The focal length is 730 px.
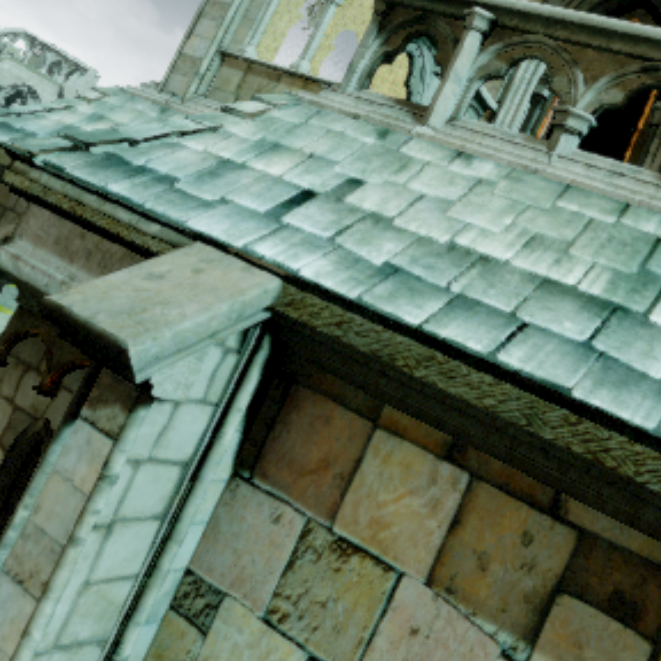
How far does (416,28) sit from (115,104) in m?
5.67

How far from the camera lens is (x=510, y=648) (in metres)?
3.66

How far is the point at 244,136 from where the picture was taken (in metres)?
5.78

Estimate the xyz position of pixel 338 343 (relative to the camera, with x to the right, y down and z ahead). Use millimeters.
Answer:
(78, 57, 4209)

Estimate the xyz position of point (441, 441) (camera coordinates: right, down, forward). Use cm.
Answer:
(63, 60, 405)

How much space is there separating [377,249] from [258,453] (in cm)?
142

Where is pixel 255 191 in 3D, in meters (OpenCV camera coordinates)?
(-0.46, -0.95, 5.11)

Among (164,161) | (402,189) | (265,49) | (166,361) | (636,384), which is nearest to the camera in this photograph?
(636,384)

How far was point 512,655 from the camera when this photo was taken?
12.0ft

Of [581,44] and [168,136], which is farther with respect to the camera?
[168,136]

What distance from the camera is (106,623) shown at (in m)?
4.58

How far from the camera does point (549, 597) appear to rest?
3601mm

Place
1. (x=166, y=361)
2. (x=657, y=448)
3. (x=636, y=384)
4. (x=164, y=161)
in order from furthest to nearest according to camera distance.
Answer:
(x=164, y=161) > (x=166, y=361) > (x=636, y=384) > (x=657, y=448)

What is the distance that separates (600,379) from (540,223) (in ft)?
4.52

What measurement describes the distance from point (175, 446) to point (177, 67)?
24.4 ft

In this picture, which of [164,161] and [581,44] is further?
[164,161]

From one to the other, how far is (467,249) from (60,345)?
3.04 meters

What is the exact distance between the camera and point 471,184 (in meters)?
4.84

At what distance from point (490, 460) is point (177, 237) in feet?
7.94

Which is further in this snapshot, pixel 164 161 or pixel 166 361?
pixel 164 161

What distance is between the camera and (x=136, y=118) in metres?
9.99

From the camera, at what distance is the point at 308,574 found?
434 centimetres

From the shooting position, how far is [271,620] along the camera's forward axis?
4415 millimetres
